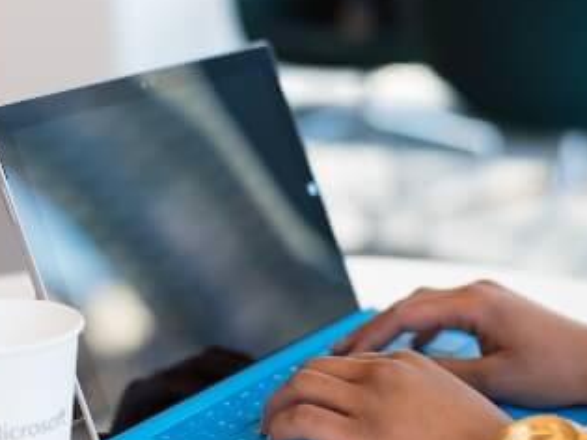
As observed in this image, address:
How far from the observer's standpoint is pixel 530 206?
4148mm

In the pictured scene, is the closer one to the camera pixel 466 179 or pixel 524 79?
pixel 524 79

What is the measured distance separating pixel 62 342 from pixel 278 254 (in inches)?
16.1

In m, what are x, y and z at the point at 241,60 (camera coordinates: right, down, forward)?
(-0.04, -0.13, 1.16)

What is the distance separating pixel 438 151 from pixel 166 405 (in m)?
4.00

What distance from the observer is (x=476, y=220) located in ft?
13.1

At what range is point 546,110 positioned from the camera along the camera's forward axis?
3.39 m

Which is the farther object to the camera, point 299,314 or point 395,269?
point 395,269

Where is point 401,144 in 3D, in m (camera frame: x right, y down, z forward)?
(0.37, -0.26, 5.00)

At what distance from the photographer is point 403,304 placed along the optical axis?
3.38 feet

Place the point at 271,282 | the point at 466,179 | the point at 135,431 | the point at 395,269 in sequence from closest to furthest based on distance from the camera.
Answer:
1. the point at 135,431
2. the point at 271,282
3. the point at 395,269
4. the point at 466,179

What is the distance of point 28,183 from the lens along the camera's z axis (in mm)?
911

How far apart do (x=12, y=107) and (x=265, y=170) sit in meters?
0.26

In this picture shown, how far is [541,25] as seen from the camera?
332 cm

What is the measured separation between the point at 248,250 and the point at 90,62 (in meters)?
3.49

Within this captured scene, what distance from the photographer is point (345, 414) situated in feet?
2.77

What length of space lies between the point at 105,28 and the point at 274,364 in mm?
3499

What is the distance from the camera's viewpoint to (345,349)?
40.2 inches

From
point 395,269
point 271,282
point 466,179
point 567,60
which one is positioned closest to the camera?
point 271,282

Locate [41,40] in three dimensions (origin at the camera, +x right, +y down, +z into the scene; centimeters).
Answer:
(-80, -57, 456)

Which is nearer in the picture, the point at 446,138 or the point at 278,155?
the point at 278,155

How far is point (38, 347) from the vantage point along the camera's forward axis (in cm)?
70

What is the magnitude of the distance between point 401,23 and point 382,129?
71 centimetres
